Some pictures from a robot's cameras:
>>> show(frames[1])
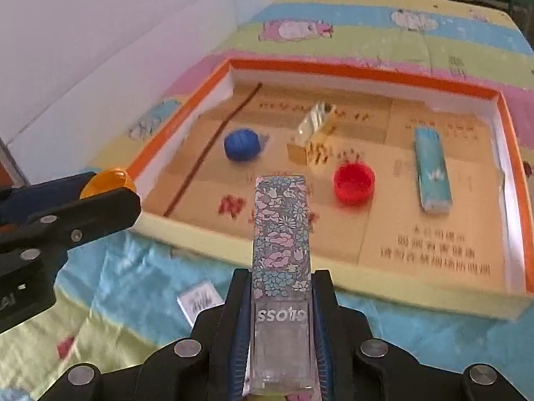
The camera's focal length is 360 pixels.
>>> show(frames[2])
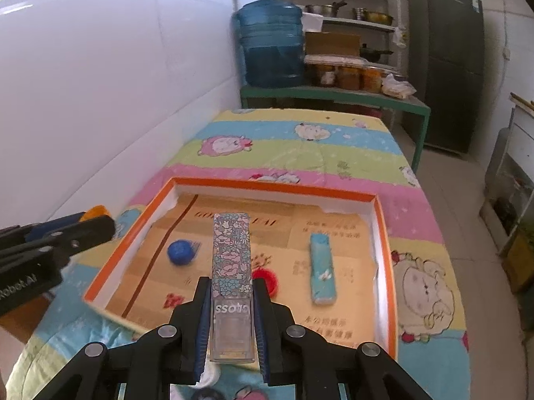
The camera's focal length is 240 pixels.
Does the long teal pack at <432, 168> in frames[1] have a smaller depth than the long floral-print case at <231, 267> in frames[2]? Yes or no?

No.

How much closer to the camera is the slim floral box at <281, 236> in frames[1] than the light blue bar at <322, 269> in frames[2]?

11.0 centimetres.

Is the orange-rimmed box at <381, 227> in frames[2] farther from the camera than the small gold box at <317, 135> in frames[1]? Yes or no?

No.

